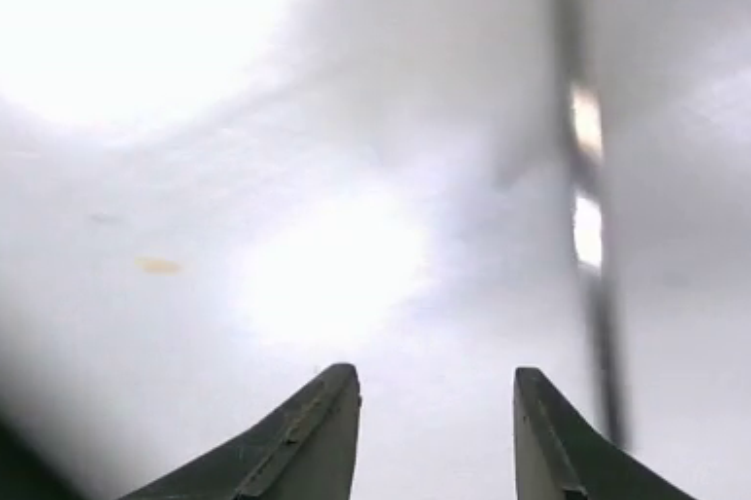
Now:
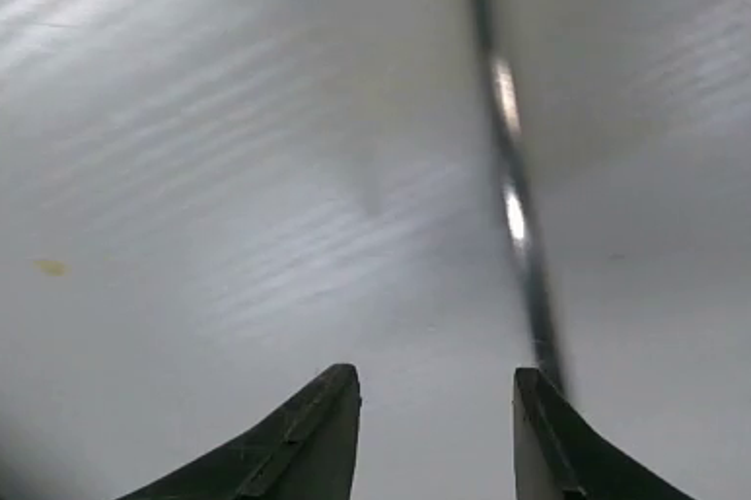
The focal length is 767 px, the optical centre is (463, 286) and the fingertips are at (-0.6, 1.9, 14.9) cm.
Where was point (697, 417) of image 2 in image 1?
[746, 431]
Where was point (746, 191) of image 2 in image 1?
out of view
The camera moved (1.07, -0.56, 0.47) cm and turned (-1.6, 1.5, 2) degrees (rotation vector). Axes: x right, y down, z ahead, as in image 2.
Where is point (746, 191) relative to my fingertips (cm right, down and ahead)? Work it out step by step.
Same point in image 1: out of view, so can't triangulate
Estimated depth ≈ 16.8 cm
Right of the camera = (x − centre x) × depth ÷ focal length = (746 − 463) × 16.8 ÷ 767 = 6.2 cm
Down from the camera = (y − centre y) × depth ÷ focal length = (191 − 286) × 16.8 ÷ 767 = -2.1 cm
From the fingertips = (right, down, depth) − fingertips = (6.2, -2.1, 16.8) − (-0.6, 1.9, 14.9) = (6.8, -4.0, 1.9) cm
Between the fingers? no
